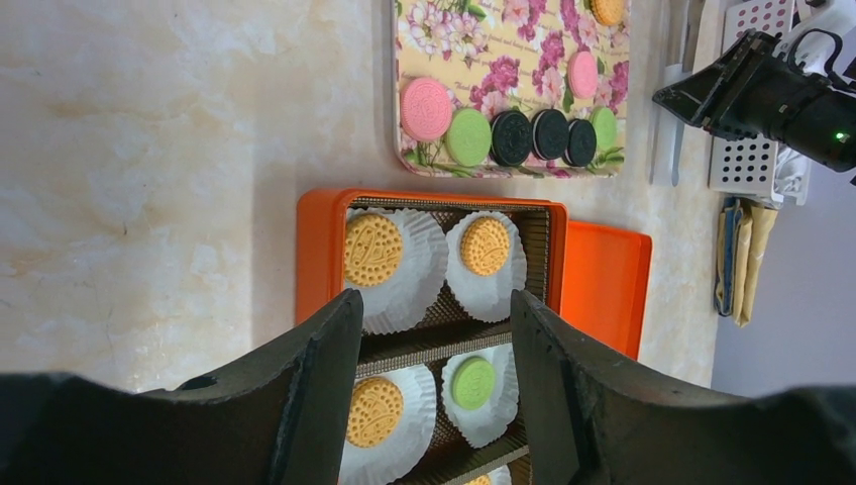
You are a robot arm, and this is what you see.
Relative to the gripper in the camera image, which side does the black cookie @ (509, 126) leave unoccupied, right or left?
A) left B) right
A

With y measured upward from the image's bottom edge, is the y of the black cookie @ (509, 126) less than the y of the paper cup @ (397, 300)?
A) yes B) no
B

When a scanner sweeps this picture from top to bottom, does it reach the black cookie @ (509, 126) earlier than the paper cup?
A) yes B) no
A

